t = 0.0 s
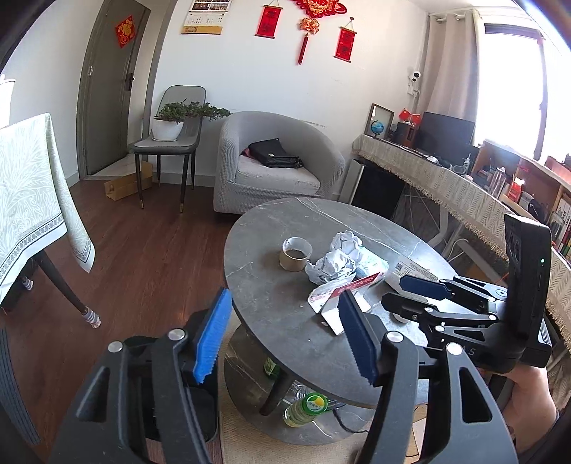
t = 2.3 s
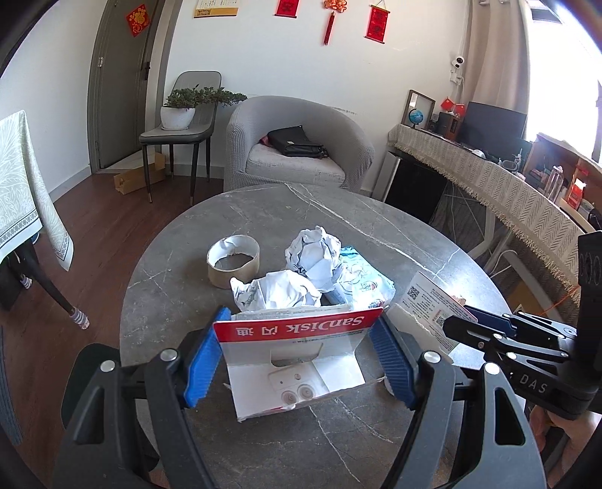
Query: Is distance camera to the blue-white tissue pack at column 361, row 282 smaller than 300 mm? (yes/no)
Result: Yes.
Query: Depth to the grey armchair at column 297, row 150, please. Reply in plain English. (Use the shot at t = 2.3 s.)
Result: Roughly 1132 mm.
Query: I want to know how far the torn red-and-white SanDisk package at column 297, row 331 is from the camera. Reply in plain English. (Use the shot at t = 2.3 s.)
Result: 99 mm from the camera.
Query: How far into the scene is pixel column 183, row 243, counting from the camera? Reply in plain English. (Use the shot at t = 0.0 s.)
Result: Somewhere near 1074 mm.
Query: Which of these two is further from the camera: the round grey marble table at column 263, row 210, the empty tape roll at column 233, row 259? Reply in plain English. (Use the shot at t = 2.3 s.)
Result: The round grey marble table, I'd say.
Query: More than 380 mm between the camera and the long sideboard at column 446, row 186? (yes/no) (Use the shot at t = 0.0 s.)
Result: Yes.
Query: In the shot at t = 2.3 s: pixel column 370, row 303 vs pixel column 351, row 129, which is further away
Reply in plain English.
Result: The more distant is pixel column 351, row 129.
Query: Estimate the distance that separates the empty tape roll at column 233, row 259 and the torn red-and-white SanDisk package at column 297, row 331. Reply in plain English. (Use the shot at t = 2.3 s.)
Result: Somewhere around 138 mm.
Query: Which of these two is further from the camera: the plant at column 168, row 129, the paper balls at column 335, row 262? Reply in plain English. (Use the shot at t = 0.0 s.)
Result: The plant sits farther back.
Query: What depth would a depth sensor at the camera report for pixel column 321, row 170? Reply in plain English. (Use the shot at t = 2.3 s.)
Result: Maybe 1050 mm.
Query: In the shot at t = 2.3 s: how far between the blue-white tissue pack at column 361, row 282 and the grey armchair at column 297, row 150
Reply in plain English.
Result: My estimate is 1087 mm.
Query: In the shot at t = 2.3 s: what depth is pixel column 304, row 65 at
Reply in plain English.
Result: Around 1171 mm.
